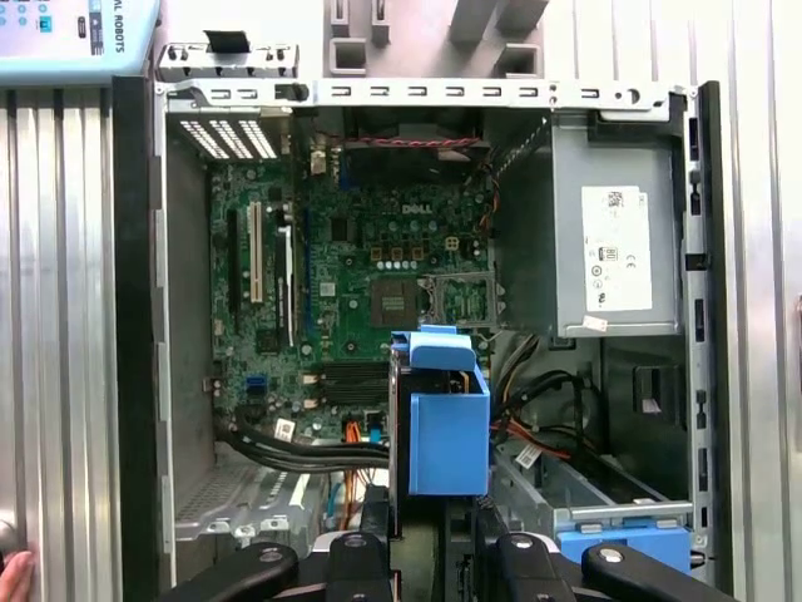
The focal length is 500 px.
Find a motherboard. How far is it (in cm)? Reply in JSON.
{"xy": [338, 253], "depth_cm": 43.9}
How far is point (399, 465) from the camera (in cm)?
13.0
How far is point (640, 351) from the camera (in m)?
0.40
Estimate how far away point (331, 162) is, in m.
0.43
